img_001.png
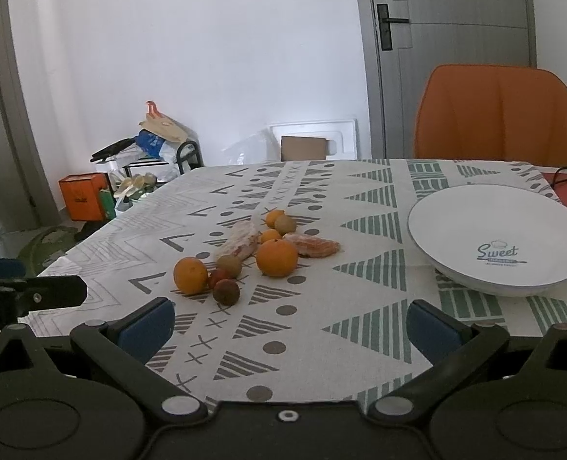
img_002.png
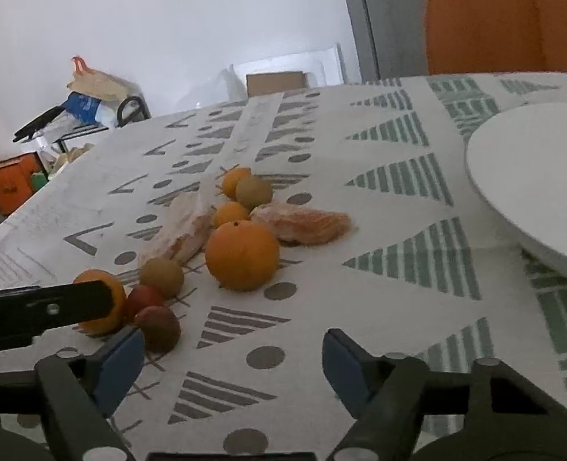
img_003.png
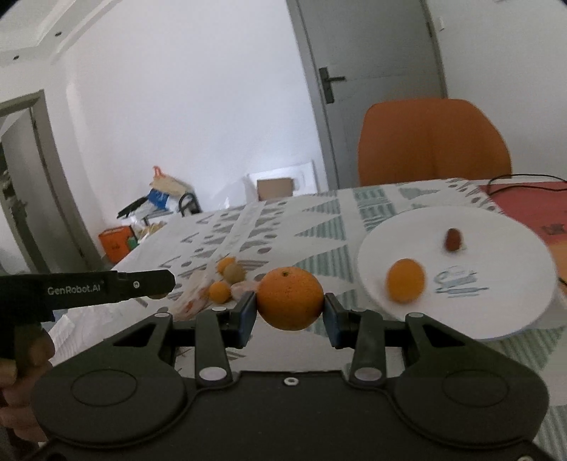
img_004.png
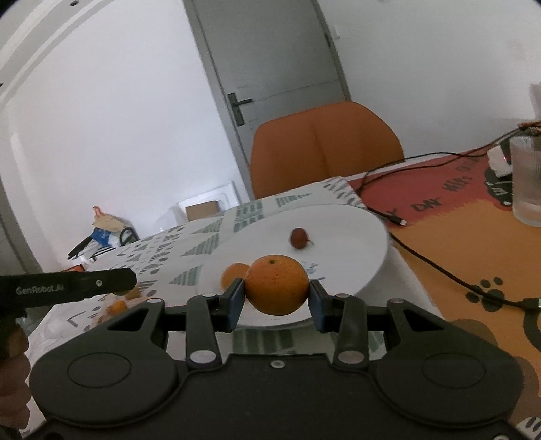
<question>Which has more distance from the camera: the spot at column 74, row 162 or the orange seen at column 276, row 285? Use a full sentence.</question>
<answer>Of the orange seen at column 276, row 285 and the spot at column 74, row 162, the one sitting further away is the spot at column 74, row 162.</answer>
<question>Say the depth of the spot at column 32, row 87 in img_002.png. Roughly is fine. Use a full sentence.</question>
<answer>Looking through the camera, the spot at column 32, row 87 in img_002.png is about 1.9 m away.</answer>
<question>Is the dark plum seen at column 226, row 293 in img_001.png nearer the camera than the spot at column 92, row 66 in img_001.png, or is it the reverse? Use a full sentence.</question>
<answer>Of the dark plum seen at column 226, row 293 in img_001.png and the spot at column 92, row 66 in img_001.png, the shallower in depth is the dark plum seen at column 226, row 293 in img_001.png.</answer>
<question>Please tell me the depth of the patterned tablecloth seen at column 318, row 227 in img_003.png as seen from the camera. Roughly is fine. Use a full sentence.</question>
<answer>Relative to the camera, the patterned tablecloth seen at column 318, row 227 in img_003.png sits at a depth of 0.4 m.</answer>
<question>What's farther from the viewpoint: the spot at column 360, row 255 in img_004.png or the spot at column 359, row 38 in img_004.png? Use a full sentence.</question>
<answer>Ranking the spot at column 360, row 255 in img_004.png and the spot at column 359, row 38 in img_004.png by depth, the farther comes out as the spot at column 359, row 38 in img_004.png.</answer>
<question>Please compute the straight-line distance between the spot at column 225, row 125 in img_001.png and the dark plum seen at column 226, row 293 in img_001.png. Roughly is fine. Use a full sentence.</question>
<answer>The distance separating the spot at column 225, row 125 in img_001.png and the dark plum seen at column 226, row 293 in img_001.png is roughly 1.8 m.</answer>
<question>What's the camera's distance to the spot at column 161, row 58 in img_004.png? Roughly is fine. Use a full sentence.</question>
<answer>Relative to the camera, the spot at column 161, row 58 in img_004.png sits at a depth of 1.4 m.</answer>
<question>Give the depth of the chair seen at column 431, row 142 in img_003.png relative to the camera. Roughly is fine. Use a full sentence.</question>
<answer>From the lens, the chair seen at column 431, row 142 in img_003.png is about 0.7 m away.</answer>
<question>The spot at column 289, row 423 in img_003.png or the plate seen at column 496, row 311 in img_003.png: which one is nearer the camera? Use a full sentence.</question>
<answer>The nearer to the camera, of the spot at column 289, row 423 in img_003.png and the plate seen at column 496, row 311 in img_003.png, is the spot at column 289, row 423 in img_003.png.</answer>
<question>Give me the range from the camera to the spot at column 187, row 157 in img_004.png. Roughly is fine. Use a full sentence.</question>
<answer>Looking through the camera, the spot at column 187, row 157 in img_004.png is about 1.7 m away.</answer>
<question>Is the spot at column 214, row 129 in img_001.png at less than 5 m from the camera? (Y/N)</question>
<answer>Y.</answer>
